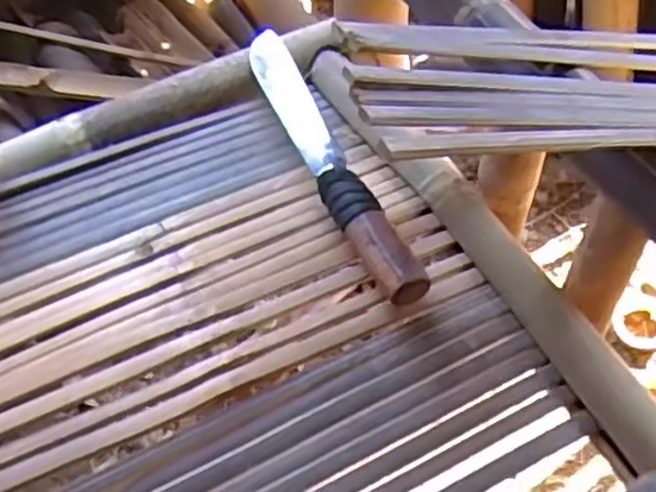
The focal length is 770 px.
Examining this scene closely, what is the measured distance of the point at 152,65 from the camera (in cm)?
112.7

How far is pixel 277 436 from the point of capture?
0.527 metres

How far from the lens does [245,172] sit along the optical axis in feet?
2.312

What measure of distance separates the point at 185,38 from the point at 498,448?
86.3cm

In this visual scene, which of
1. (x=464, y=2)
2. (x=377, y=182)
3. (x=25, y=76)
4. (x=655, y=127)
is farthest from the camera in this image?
(x=25, y=76)

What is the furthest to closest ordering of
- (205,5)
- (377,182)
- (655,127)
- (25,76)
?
1. (205,5)
2. (25,76)
3. (377,182)
4. (655,127)

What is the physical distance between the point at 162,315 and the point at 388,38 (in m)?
0.265

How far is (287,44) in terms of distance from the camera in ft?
2.520

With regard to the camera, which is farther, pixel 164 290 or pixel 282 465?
pixel 164 290

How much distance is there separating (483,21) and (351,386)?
295 mm

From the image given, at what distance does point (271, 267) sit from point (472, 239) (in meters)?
0.164

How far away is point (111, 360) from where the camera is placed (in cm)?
55.8

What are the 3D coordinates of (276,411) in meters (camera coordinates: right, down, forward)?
(-0.036, 0.115, 0.536)

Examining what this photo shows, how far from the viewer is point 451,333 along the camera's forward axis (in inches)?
22.42

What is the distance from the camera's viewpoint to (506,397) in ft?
1.793

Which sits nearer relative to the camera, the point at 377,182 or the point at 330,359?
the point at 330,359

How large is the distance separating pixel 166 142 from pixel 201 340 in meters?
0.227

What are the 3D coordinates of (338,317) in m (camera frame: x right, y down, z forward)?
(0.008, 0.054, 0.575)

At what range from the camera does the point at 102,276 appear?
62.2 cm

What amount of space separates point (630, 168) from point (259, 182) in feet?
1.047

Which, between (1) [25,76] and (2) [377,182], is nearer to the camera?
(2) [377,182]

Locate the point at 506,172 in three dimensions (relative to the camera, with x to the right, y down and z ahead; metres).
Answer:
(0.148, -0.060, 0.631)

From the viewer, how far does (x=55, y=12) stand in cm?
139.0
